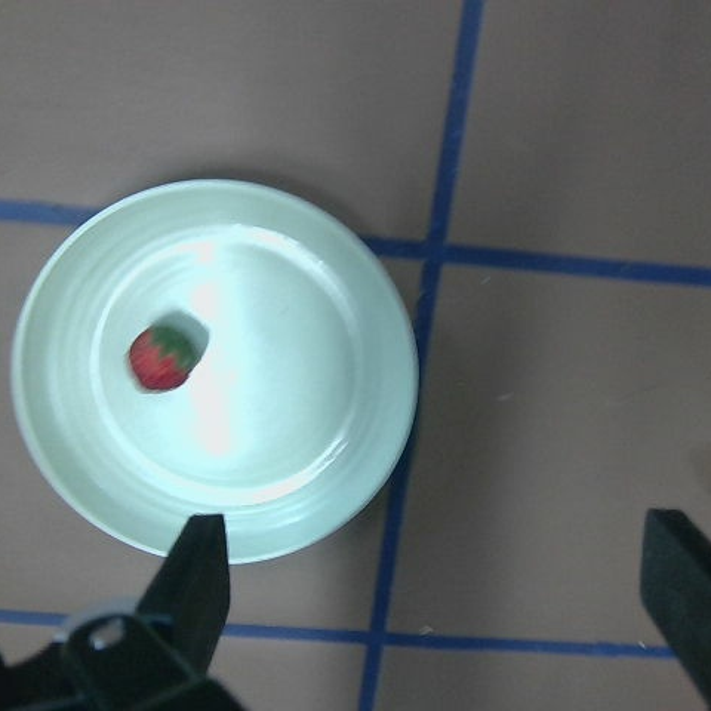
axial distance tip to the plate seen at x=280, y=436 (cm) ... 20.6
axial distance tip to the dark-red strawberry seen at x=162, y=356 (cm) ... 17.2
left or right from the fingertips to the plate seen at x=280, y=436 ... left
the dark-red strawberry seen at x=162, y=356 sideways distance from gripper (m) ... left by 0.121
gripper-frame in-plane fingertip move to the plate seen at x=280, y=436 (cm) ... left by 7.1; down by 4.9
